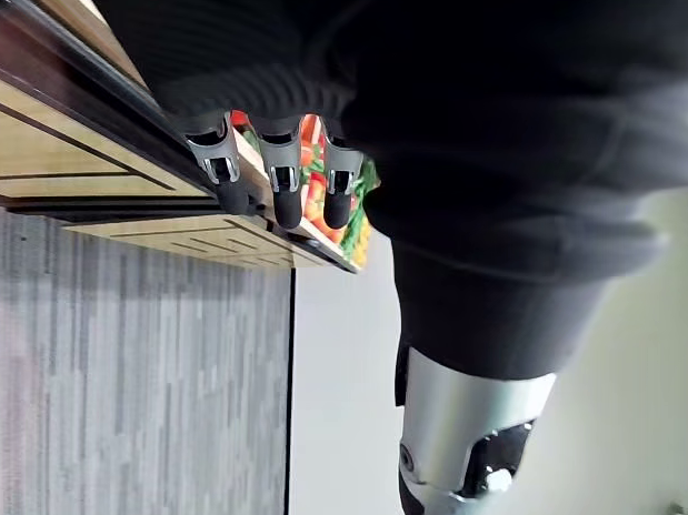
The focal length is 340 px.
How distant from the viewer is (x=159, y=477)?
3.494 feet

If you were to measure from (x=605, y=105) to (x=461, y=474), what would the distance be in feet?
0.288

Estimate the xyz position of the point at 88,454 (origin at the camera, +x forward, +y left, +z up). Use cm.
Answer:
(84.0, 65.1, -50.3)

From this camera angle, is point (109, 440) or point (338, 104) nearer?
point (338, 104)

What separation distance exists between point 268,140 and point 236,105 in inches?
2.10

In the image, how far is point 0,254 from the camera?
26.55 inches

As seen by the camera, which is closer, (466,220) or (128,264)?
(466,220)

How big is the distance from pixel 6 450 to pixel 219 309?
0.759m

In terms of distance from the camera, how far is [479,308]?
0.205 feet

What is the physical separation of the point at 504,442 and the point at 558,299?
4.5 cm

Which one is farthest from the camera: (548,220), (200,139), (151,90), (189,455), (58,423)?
(189,455)

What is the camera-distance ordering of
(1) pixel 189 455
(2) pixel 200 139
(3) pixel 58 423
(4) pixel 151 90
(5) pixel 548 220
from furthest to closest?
(1) pixel 189 455 > (3) pixel 58 423 > (2) pixel 200 139 > (4) pixel 151 90 > (5) pixel 548 220

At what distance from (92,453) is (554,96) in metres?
1.180

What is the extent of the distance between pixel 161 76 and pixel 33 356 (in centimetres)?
95.0

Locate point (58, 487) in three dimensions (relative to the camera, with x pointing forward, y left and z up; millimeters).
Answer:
(767, 672, -543)

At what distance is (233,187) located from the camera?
0.161m

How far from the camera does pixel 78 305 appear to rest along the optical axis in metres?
0.830

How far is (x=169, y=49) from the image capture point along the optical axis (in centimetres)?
6.7

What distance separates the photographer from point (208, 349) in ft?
4.281

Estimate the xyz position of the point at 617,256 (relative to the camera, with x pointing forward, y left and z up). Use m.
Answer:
(0.059, -0.049, 0.000)

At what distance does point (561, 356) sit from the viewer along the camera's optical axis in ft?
0.242

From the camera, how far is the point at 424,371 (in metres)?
0.080

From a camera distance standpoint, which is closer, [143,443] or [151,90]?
[151,90]
